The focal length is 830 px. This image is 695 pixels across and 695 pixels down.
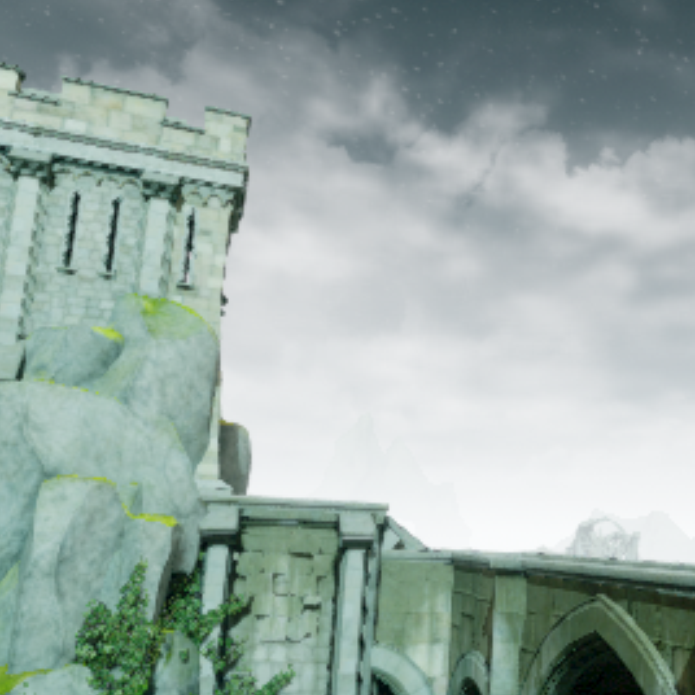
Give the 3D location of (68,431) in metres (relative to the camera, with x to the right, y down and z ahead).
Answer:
(-6.19, 2.08, 21.27)

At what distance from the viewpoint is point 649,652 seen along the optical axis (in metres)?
12.1

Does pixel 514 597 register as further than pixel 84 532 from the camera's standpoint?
No

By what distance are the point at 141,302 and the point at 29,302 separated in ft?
8.68

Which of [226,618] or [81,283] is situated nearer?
[226,618]

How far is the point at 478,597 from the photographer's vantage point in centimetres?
2112

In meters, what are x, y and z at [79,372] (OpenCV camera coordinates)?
(-6.28, 0.73, 22.50)

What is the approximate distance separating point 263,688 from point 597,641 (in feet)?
35.0

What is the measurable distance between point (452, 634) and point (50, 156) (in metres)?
16.7

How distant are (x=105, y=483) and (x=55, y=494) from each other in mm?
978

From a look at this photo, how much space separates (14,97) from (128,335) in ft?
23.2

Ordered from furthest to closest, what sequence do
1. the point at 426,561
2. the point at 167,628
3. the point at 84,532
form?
the point at 426,561, the point at 167,628, the point at 84,532

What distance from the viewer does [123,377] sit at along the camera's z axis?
22396 millimetres

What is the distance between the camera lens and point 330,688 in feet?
72.2

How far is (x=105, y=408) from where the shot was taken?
2177cm

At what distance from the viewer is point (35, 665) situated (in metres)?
19.3

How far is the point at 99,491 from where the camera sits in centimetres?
2011

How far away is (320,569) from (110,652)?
5.50 m

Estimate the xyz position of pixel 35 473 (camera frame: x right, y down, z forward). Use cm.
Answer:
(-678, 297, 2082)

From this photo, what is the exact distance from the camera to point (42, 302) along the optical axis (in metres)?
23.8

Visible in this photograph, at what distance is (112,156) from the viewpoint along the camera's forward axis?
2472 centimetres

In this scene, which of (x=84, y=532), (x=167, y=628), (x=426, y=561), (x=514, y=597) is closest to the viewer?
(x=514, y=597)

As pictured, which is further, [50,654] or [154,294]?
[154,294]
